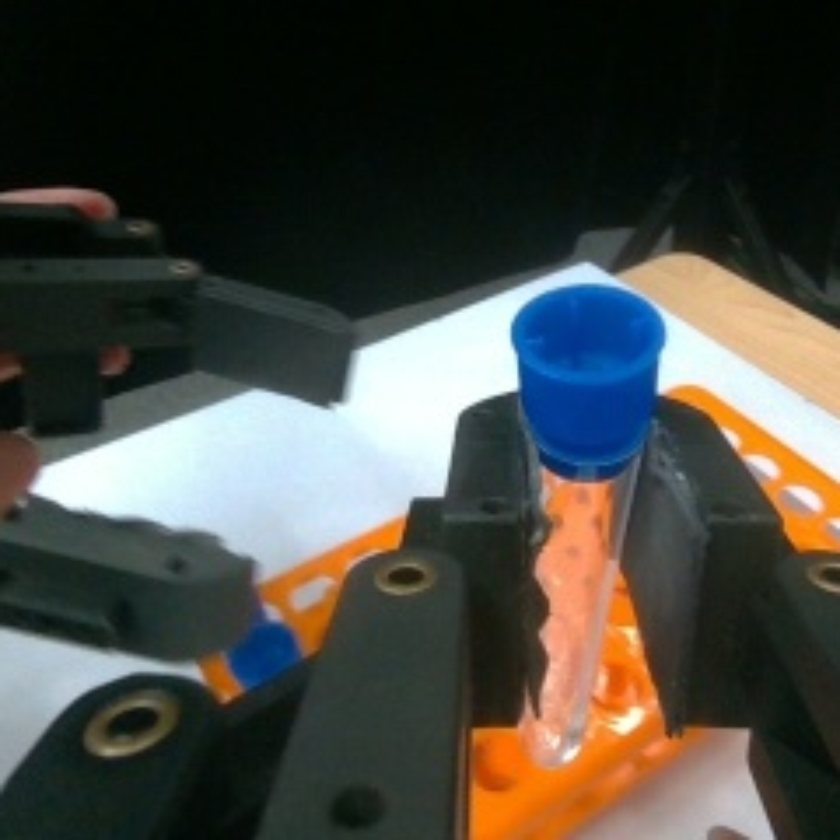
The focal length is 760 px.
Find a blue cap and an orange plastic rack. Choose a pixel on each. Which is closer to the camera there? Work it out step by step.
Blue cap: at (589, 327), depth ≈ 7.2 cm
Orange plastic rack: at (533, 803), depth ≈ 21.8 cm
Compare the depths: 7.2 < 21.8
Answer: blue cap
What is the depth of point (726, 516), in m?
0.075
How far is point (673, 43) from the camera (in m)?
1.380
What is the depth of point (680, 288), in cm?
55.7
